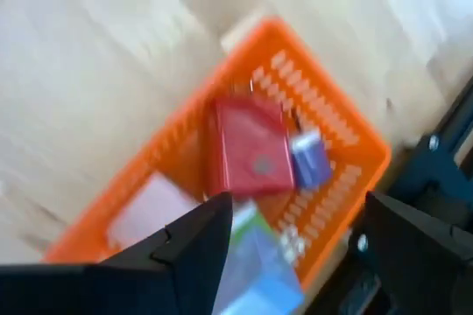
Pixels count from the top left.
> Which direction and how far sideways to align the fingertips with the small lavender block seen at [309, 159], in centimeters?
Right by 1.1 cm.
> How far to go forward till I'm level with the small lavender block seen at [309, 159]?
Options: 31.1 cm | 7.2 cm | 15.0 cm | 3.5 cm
7.2 cm
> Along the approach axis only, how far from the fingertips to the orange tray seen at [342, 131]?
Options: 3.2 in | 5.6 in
3.2 in
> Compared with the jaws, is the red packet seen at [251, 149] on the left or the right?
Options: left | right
left
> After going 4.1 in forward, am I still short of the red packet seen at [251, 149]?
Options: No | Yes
No
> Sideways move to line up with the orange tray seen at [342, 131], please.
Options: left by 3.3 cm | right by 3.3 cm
right by 3.3 cm
